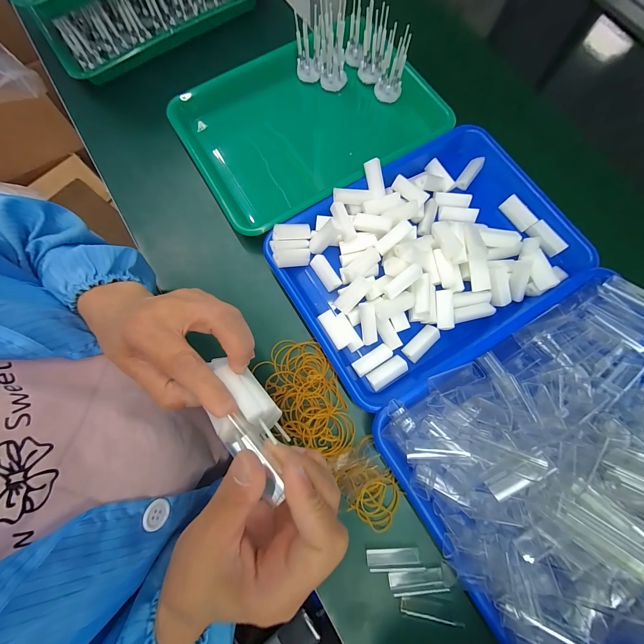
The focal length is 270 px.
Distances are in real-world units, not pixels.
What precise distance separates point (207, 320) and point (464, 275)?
0.972 ft

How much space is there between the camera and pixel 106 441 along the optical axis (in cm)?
19.8

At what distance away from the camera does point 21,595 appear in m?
0.139

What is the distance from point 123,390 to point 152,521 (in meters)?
0.101

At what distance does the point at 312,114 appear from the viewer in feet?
1.466

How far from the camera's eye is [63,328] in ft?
0.669

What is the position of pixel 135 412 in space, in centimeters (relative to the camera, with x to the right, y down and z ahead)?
(-15.2, 7.4, 22.3)

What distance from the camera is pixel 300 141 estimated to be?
0.483 metres

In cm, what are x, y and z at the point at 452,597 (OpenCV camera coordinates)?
(12.9, 27.2, 27.0)

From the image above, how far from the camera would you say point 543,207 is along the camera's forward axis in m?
0.338

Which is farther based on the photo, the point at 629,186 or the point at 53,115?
the point at 629,186

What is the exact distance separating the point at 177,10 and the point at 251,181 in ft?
0.832

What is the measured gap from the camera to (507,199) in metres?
0.351

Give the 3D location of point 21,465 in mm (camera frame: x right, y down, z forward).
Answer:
(-176, 84, 160)

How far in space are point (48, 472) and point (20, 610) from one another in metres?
0.062

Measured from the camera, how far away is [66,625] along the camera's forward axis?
151 mm

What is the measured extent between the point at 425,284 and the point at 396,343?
7.4cm

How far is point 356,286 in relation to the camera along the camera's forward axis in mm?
305

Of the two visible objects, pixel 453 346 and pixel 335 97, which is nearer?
pixel 453 346

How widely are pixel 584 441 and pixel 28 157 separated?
110.8cm

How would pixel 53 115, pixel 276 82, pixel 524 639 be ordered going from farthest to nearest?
pixel 53 115
pixel 276 82
pixel 524 639

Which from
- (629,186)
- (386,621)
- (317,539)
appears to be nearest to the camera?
(317,539)
